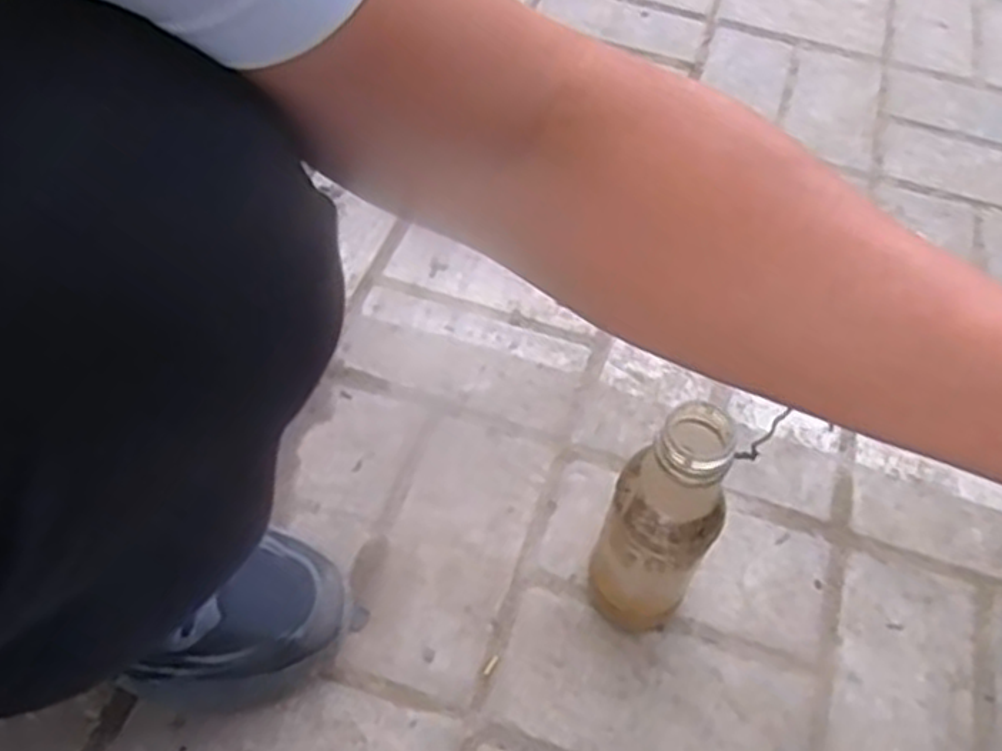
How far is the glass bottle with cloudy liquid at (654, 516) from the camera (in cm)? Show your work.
Edges: (707, 402), (627, 630)
Real size ≈ 13.8 cm
Size in the image = √((707 - 627)² + (630 - 402)²) = 242 px
Focal length ≈ 940 px
Distance from the camera = focal length · real size / size in the image = 940 · 13.8 / 242 = 53.6 cm
